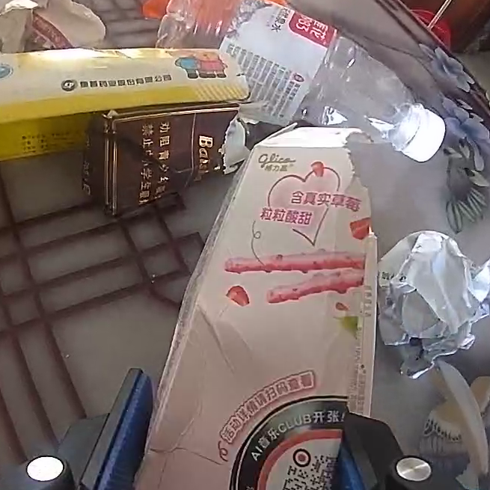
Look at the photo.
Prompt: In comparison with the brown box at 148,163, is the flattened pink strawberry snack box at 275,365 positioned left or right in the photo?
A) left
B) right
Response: B

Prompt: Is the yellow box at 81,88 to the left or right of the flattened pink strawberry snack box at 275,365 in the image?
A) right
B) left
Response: B

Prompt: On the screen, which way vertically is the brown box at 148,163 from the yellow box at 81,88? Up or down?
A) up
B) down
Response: B

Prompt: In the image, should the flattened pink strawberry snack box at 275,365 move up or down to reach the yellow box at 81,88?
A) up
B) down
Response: A

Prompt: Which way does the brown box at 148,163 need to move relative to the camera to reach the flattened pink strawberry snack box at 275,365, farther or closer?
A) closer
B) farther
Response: A

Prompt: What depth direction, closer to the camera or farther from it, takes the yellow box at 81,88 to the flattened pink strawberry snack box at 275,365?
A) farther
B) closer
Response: B

